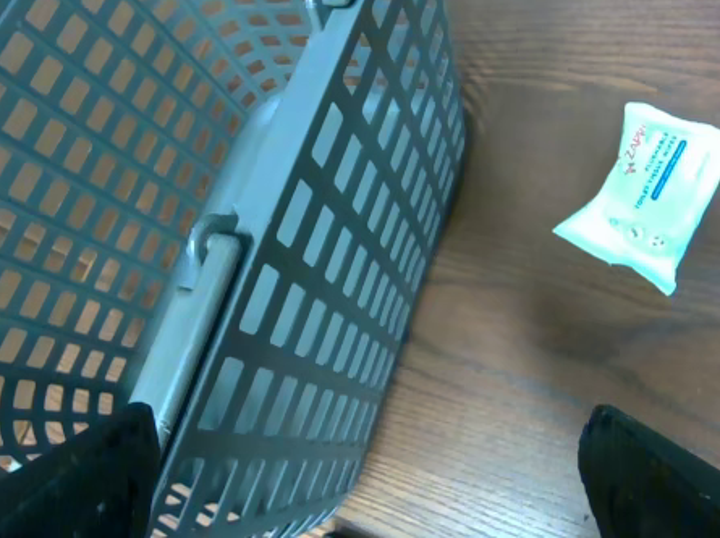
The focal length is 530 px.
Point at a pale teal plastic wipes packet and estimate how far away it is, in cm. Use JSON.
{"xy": [636, 223], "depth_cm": 36.4}
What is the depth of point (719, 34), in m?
0.418
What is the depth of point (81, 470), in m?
0.074
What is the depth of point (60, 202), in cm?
37.3
